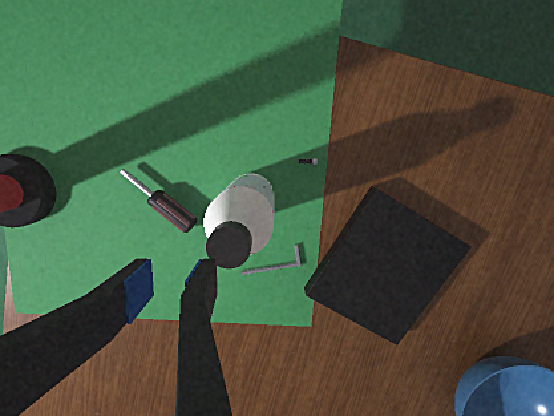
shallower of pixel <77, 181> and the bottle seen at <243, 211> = the bottle seen at <243, 211>
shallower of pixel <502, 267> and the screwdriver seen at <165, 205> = the screwdriver seen at <165, 205>
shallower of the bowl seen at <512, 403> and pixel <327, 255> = pixel <327, 255>
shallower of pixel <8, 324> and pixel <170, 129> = pixel <170, 129>
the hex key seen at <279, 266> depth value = 37 cm
